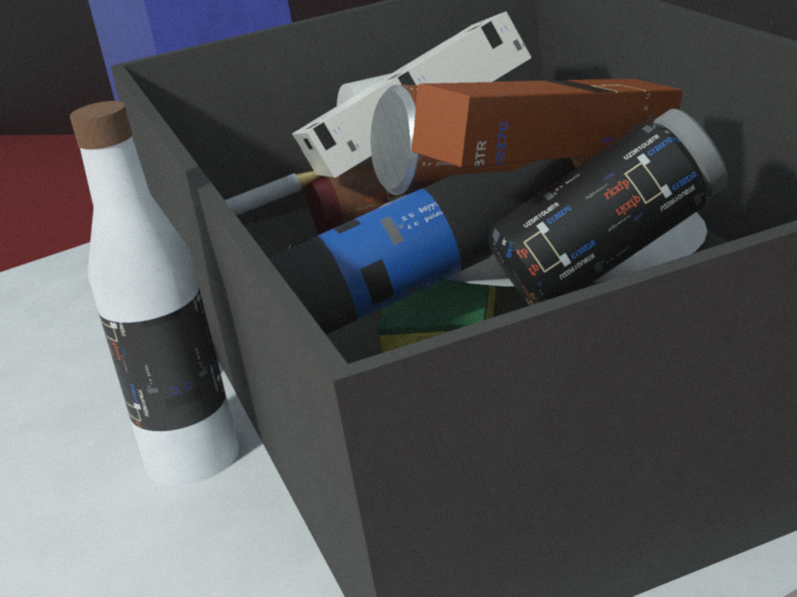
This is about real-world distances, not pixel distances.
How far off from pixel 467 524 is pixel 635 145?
293 mm

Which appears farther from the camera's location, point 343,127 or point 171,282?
point 343,127

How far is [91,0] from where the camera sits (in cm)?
285.1

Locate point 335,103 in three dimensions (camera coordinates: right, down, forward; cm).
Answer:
(-5.6, -17.5, 105.1)

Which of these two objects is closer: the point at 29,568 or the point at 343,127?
the point at 29,568

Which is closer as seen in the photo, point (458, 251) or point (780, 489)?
point (780, 489)

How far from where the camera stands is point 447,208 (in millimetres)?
741

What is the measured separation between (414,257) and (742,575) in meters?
0.277

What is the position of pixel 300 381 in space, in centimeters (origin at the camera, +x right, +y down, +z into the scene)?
(-4.5, 3.8, 54.0)

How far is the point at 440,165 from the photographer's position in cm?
77.0

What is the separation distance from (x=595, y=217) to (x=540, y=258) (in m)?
0.041

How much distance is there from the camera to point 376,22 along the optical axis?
3.399 ft

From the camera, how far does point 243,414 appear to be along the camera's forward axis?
2.554 feet

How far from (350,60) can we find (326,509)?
562 millimetres

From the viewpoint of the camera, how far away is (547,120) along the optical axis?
2.280ft

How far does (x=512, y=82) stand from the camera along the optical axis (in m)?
0.719

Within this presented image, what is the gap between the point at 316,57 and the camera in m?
1.028

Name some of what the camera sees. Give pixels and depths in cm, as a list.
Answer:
- box (443, 64): 87.1 cm
- jar (609, 207): 69.6 cm
